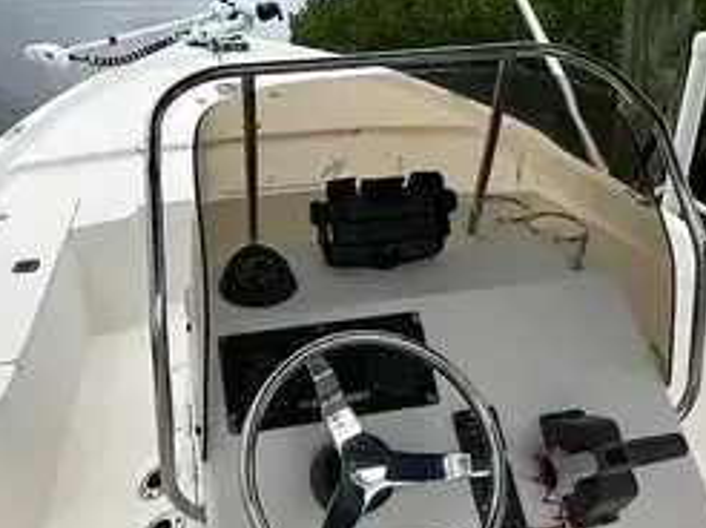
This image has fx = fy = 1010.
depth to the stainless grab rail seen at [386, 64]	183 cm
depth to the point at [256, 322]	175 cm
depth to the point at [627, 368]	180 cm
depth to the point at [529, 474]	169 cm
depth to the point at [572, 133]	202 cm
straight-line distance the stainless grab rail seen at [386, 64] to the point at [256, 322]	52 cm
